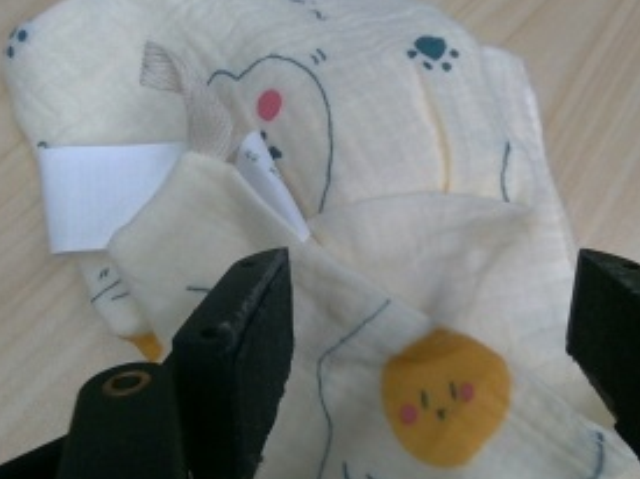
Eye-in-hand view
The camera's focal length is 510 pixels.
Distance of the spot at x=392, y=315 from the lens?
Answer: Roughly 12.0 centimeters from the viewpoint.
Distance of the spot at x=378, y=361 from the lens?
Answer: Roughly 12.2 centimeters from the viewpoint.
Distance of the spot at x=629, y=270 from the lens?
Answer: Roughly 8.3 centimeters from the viewpoint.
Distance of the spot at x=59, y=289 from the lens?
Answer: Roughly 16.5 centimeters from the viewpoint.
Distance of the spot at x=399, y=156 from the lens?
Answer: Roughly 13.5 centimeters from the viewpoint.
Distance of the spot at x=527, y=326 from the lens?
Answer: Roughly 15.4 centimeters from the viewpoint.
